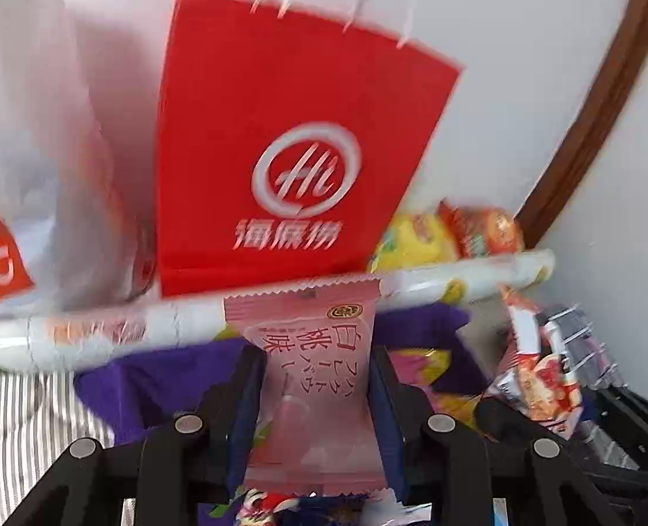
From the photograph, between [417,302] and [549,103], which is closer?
[417,302]

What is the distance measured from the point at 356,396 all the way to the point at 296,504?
0.15m

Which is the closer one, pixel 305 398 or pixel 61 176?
pixel 305 398

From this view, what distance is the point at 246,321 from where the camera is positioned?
118 mm

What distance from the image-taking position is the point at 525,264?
1.618ft

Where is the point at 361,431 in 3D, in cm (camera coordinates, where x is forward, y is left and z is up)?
(10.4, -1.2, -5.3)

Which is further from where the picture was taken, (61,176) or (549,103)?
(549,103)

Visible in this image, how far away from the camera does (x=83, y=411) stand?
8.71 inches

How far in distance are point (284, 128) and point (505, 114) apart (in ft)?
1.33

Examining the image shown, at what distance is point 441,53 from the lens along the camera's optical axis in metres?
0.35

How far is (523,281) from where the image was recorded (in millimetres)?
496

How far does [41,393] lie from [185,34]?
11.42 inches

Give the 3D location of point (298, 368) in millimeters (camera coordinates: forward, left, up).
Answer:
(112, 8, -34)

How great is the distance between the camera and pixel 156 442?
0.218 ft

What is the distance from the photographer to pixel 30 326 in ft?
0.65

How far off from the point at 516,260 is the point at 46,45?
0.58 m

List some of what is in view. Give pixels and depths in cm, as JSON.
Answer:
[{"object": "pink snack packet", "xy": [311, 385], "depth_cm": 11.0}]

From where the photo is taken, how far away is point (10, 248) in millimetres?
171
